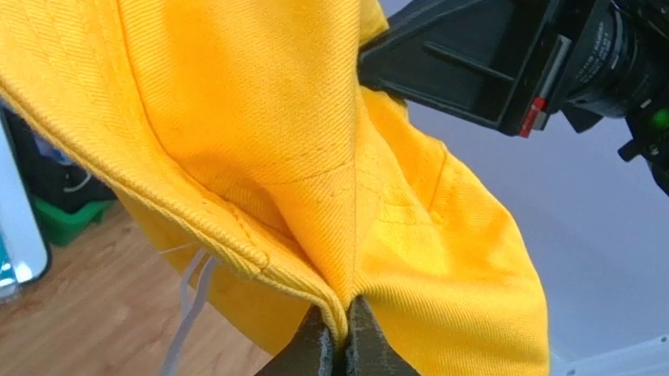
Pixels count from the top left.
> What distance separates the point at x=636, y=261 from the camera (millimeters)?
~801 mm
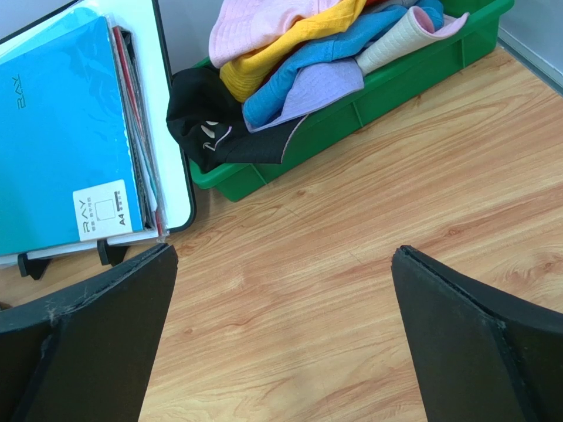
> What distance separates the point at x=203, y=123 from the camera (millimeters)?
~399 mm
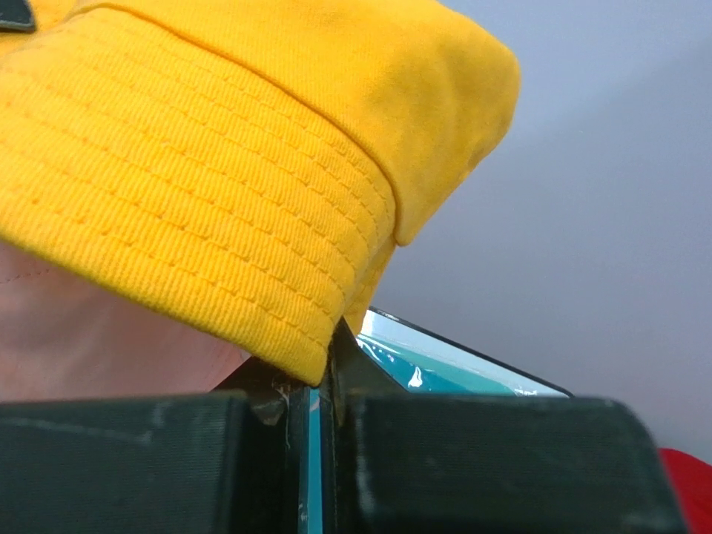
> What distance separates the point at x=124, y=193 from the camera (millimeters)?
~88 mm
